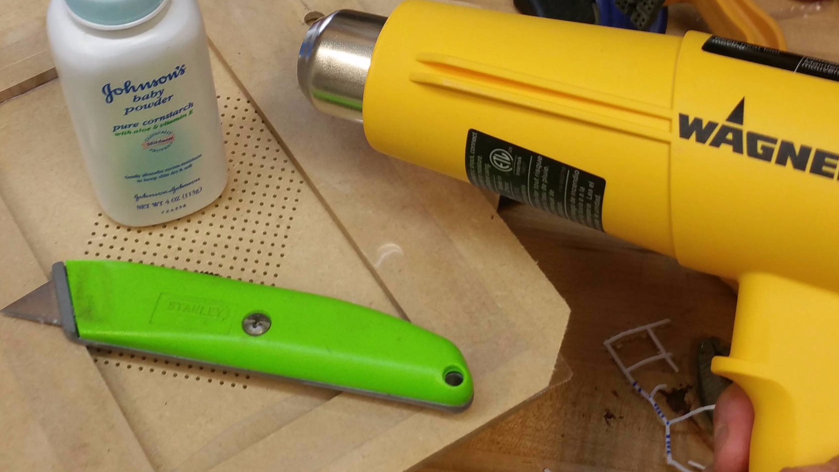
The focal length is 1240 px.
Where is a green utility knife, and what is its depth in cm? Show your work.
Location: (248, 328)
Edge pixels: (4, 308), (468, 372)
Span in pixels = sqrt((468 - 4)^2 + (372 - 308)^2) = 468 px
Real span ≈ 17.0 cm
Depth = focal length * real span / span in pixels = 1240 * 17.0 / 468 = 45.0 cm
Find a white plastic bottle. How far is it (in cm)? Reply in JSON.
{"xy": [136, 78], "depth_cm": 43.4}
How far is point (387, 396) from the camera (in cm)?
45.1
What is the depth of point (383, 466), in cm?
44.1
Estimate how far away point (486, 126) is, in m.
0.46
